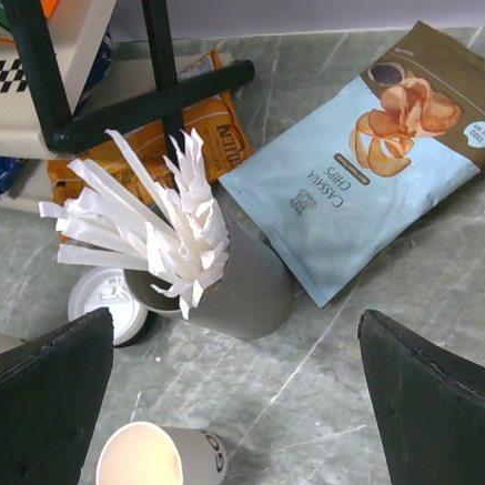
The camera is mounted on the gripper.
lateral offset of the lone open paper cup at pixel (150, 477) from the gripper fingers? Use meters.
About 0.091m to the left.
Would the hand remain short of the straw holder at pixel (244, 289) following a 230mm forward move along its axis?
Nope
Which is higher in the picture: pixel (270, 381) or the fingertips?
In the picture, the fingertips appear higher than pixel (270, 381).
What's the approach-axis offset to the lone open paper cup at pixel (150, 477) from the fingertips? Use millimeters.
Looks like 25mm.
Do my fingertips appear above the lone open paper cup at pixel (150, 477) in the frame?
Yep.
